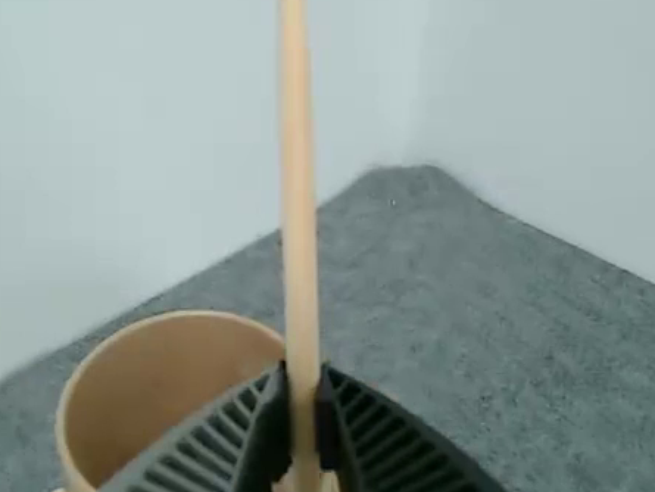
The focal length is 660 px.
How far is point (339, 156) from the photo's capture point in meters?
0.600

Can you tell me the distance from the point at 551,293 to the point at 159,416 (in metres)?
0.365

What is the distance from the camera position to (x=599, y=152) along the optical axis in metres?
0.515

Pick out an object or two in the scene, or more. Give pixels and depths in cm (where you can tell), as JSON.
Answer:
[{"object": "tan paper cup", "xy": [158, 377], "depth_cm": 23.3}, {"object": "pale wooden chopstick", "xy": [295, 171]}]

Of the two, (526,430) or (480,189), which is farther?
(480,189)

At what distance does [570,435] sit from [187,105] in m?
0.328

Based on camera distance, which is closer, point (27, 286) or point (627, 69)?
point (27, 286)

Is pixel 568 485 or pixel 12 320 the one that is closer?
pixel 568 485

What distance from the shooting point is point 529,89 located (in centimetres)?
53.7

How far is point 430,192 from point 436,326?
0.181 m

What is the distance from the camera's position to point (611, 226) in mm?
535

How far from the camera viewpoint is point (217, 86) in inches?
18.27

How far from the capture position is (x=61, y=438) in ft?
0.629

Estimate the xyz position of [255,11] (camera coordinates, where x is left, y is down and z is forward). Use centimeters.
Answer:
(4.9, -15.9, 45.9)

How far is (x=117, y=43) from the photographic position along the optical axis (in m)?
0.396

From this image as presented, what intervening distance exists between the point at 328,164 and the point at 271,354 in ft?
1.257

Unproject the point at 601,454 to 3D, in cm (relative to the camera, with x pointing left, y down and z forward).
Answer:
(-16.8, 12.8, 39.9)

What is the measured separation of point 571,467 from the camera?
15.47 inches
